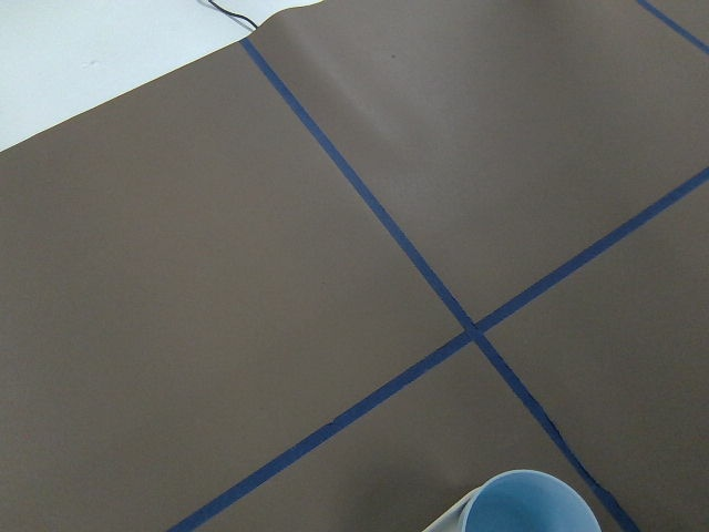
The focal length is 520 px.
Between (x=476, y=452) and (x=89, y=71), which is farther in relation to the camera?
(x=89, y=71)

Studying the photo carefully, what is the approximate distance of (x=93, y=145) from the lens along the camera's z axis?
50.4 cm

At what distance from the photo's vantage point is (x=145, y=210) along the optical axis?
1.548ft

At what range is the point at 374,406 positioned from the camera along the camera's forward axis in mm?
393

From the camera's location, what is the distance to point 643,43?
0.544m

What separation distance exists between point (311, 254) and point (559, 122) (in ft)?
0.907

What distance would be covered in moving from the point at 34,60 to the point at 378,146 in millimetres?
529

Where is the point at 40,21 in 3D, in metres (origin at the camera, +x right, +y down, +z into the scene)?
(-0.450, -0.354, 0.732)

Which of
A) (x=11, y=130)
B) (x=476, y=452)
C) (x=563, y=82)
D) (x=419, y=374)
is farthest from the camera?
(x=11, y=130)

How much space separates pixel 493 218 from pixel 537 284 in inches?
2.76

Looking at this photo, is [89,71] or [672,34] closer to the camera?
[672,34]

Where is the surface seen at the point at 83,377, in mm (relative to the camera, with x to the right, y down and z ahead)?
(-215, 86, 408)

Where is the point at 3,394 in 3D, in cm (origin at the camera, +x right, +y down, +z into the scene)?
(-27.7, 9.8, 40.4)

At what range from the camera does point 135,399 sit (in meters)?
0.400

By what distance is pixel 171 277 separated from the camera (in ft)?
1.453

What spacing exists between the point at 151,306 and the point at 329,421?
0.586 feet

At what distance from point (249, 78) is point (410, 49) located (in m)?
0.172

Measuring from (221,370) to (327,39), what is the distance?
0.369 metres

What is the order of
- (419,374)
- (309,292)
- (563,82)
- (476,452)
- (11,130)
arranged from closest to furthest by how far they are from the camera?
(476,452) → (419,374) → (309,292) → (563,82) → (11,130)

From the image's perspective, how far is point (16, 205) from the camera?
0.477 meters

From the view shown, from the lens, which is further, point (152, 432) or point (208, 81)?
point (208, 81)

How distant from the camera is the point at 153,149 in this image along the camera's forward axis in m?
0.501

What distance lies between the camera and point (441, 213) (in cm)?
46.3
